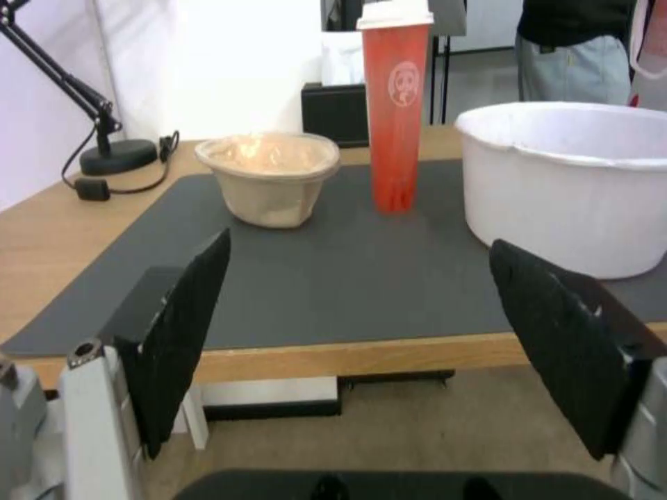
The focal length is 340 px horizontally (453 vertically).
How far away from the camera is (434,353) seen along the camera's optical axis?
0.868 feet

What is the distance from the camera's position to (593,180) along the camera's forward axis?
26.7cm

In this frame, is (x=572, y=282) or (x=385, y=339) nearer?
(x=572, y=282)

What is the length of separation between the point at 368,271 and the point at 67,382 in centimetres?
28.5

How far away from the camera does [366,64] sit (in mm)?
393

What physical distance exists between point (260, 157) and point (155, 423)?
448 millimetres

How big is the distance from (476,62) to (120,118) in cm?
265.4

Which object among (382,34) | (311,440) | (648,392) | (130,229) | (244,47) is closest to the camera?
(648,392)

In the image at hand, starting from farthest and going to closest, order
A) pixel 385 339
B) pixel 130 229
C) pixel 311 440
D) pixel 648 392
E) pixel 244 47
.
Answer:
pixel 311 440 > pixel 244 47 > pixel 130 229 > pixel 385 339 > pixel 648 392

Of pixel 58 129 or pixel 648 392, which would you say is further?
pixel 58 129

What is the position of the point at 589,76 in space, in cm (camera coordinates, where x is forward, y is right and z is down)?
(109.0, 82.9, -42.4)

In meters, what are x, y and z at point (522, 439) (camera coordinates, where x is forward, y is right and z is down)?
(1.083, 0.607, 0.453)

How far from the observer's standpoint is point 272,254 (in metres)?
0.37

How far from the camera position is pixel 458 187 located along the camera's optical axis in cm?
50.4

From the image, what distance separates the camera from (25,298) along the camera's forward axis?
32.0 centimetres

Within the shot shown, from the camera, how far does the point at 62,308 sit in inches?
11.96

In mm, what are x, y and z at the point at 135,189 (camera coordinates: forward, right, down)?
(531, -310, -73)

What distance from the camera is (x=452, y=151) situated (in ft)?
2.14

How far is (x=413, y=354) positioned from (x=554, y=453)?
1.08 m

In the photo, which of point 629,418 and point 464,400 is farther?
point 464,400

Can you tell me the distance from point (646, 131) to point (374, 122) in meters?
0.30

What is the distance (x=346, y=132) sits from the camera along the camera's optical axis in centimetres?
70.2

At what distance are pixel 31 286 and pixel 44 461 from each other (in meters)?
0.36
